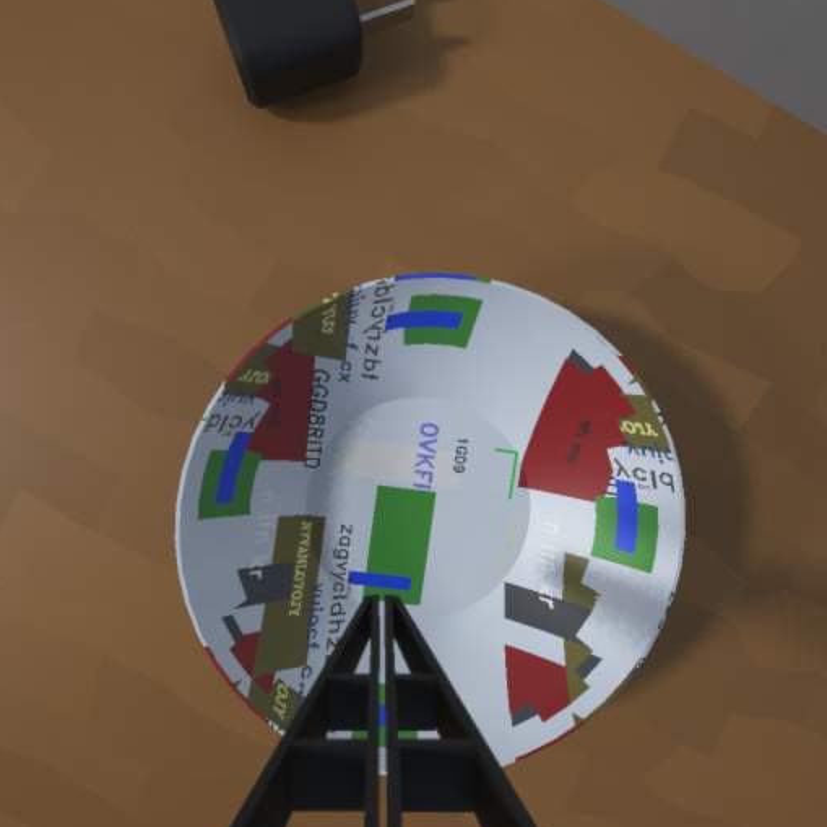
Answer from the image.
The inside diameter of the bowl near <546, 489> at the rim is 124 mm.
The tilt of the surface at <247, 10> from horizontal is 0 degrees.
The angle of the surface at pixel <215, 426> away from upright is 31 degrees.
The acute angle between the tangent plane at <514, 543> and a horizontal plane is 1 degree.
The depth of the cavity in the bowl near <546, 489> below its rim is 31 mm.
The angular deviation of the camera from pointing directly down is 7 degrees.
